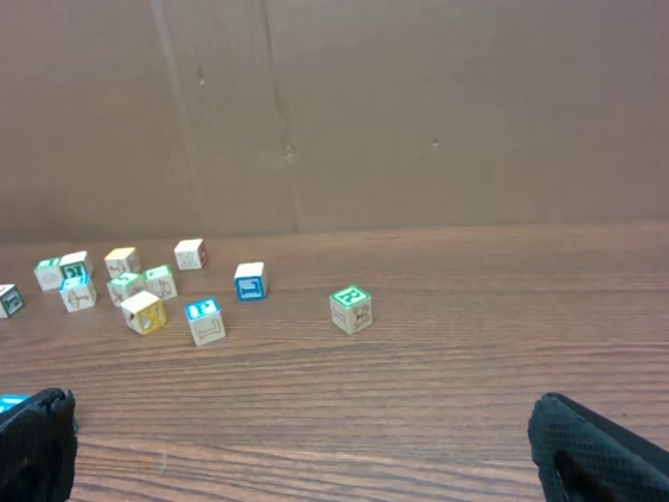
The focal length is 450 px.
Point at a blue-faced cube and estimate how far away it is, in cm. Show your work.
Pixel: (202, 311)
Opposite edges: (199, 300), (211, 340)
Span in pixels = √((211 − 199)² + (340 − 300)²) = 42 px
Physical span ≈ 4.1 cm
Distance = focal length × physical span / span in pixels = 450 × 4.1 / 42 = 43.9 cm
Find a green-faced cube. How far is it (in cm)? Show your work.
Pixel: (351, 300)
Opposite edges: (348, 287), (354, 332)
Span in pixels = √((354 − 348)² + (332 − 287)²) = 45 px
Physical span ≈ 4.3 cm
Distance = focal length × physical span / span in pixels = 450 × 4.3 / 45 = 43.0 cm
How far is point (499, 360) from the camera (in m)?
0.367
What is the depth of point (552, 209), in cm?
57.8
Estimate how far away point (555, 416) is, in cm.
8.6
